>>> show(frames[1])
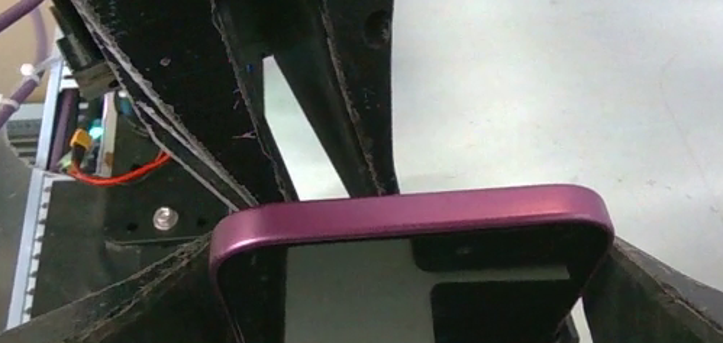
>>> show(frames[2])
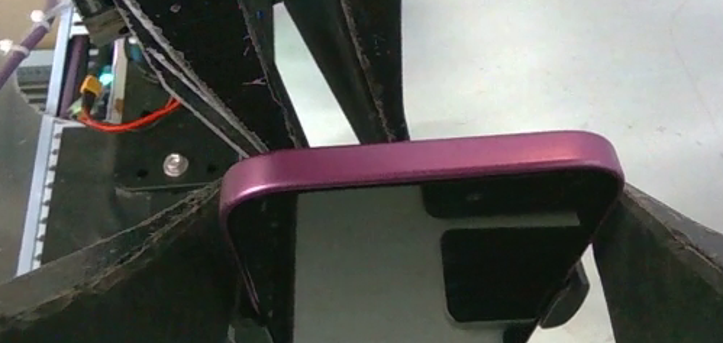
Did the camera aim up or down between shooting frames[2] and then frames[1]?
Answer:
up
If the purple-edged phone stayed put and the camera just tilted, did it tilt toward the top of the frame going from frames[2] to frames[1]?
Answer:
yes
